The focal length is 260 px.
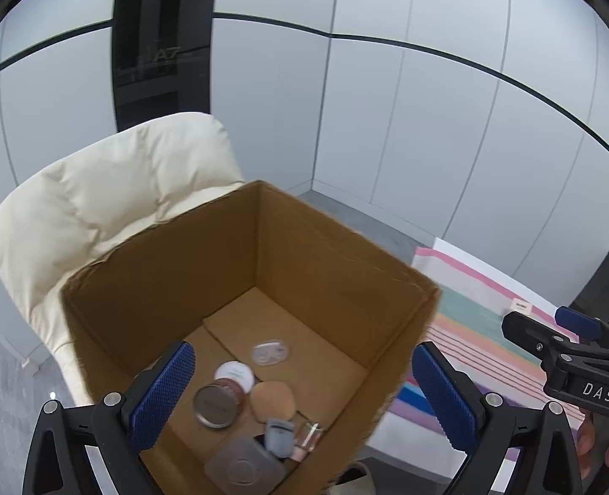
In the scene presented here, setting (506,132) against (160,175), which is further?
(506,132)

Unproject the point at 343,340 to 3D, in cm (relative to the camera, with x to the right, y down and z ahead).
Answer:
(6.2, 14.6, 38.8)

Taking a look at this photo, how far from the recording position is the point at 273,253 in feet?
1.326

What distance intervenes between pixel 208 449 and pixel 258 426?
0.079 meters

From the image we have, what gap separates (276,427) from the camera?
271 millimetres

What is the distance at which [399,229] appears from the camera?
4.732ft

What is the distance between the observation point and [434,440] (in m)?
0.249

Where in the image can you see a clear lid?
(269,353)

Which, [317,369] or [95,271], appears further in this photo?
[317,369]

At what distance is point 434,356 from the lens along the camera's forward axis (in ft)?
0.293

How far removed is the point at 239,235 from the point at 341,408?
293mm

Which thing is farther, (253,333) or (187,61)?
(187,61)

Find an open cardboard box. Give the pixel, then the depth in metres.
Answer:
(338, 254), 0.321 metres

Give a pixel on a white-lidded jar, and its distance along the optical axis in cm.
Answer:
[234, 375], 32.3 cm

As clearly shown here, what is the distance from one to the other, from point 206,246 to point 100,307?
0.160m

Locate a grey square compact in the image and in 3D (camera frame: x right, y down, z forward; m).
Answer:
(243, 470), at (-0.072, 0.257, 0.213)

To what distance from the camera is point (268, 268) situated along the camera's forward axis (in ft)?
1.413

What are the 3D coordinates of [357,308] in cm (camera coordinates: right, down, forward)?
(7.1, 8.1, 33.6)

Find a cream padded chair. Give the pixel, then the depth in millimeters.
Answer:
(105,194), 335 millimeters

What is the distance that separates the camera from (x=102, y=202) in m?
0.332

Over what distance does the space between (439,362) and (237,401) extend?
0.252 m

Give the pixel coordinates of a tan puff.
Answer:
(273, 402)

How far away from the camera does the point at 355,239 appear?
0.293m
